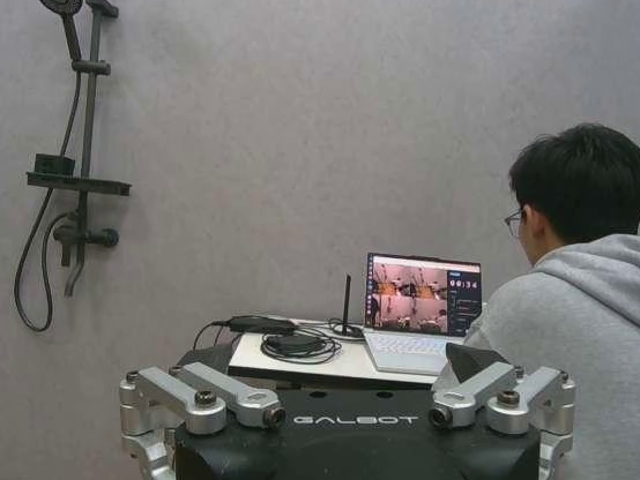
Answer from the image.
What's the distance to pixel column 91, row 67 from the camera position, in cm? ~139.5 cm
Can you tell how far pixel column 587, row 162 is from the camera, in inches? ~26.1 in
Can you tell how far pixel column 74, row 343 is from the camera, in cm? ~151.4 cm
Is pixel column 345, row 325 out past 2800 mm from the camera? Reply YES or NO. NO
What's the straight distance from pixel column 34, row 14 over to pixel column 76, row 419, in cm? ~135.0 cm
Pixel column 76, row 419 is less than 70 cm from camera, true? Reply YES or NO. NO
